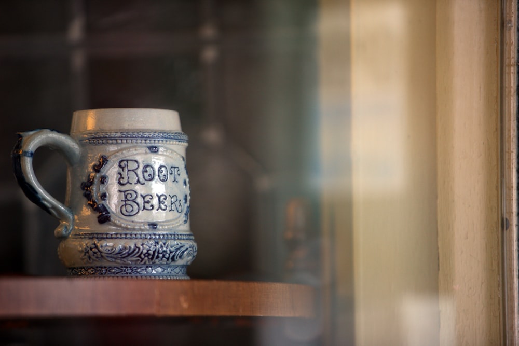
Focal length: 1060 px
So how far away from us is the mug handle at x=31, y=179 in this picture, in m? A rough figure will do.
Roughly 0.75 meters.
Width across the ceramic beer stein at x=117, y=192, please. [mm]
Roughly 138 millimeters.
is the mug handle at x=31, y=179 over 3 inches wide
No.
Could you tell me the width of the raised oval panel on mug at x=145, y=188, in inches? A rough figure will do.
Something like 3 inches.
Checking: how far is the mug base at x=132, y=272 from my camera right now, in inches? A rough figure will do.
The camera is 30 inches from the mug base at x=132, y=272.
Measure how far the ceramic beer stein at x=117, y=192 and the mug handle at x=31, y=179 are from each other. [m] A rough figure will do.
Around 0.06 meters.
